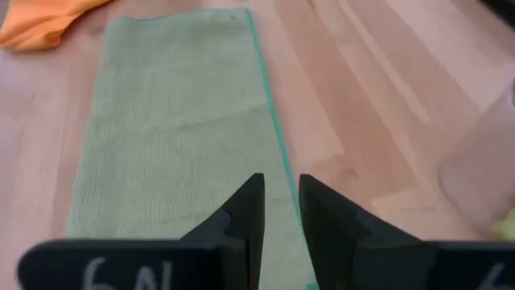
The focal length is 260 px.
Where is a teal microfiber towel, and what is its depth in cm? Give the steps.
Pixel: (183, 136)
Opposite edges: (84, 149), (283, 149)
Size in pixels = 283 − 84 = 199 px
Physical size ≈ 20.9 cm
Distance = focal length × physical size ÷ size in pixels = 260 × 20.9 ÷ 199 = 27.3 cm
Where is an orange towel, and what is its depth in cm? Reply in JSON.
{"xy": [38, 18], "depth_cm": 37.1}
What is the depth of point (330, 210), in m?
0.08
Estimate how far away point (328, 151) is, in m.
0.25
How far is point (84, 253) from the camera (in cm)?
3.6
